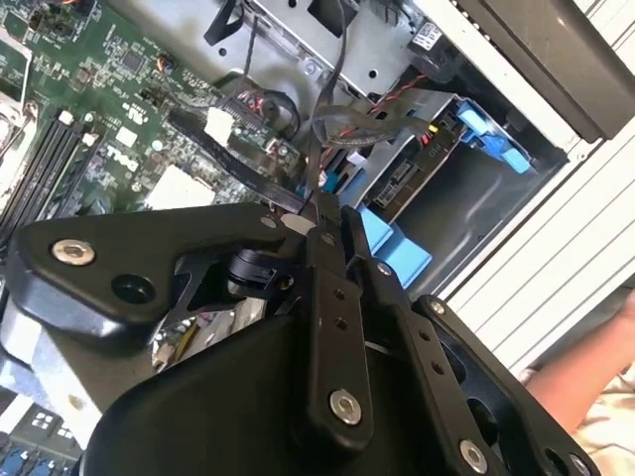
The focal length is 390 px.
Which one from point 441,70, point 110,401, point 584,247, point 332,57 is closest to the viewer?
point 110,401

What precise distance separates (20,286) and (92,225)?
0.058 ft

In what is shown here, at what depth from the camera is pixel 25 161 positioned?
307 millimetres

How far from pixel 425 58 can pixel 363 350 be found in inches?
6.79

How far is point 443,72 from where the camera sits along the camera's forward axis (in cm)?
20.3

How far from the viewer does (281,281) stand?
111mm

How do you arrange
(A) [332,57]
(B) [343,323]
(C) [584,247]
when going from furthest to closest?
1. (C) [584,247]
2. (A) [332,57]
3. (B) [343,323]

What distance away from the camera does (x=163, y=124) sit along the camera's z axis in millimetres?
312

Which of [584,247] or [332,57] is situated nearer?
[332,57]

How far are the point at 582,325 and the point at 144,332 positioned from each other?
0.78 meters

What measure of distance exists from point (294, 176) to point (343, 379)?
0.28 m

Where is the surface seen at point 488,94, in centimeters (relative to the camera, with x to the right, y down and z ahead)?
(8.7, -7.3, 19.8)

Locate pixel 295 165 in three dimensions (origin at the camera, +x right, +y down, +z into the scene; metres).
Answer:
(-0.018, -0.061, 0.333)

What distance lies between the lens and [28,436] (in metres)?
0.30

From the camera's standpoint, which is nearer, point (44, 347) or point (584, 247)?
point (44, 347)

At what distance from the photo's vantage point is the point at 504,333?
17.99 inches

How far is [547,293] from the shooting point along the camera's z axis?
43.9 centimetres

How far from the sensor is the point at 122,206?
335 millimetres

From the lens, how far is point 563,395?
2.031 feet

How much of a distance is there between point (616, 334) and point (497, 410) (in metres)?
0.69

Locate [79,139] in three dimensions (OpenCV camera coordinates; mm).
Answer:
(-177, -74, 291)

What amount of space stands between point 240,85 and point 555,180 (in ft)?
0.77

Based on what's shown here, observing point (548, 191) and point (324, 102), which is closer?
point (548, 191)
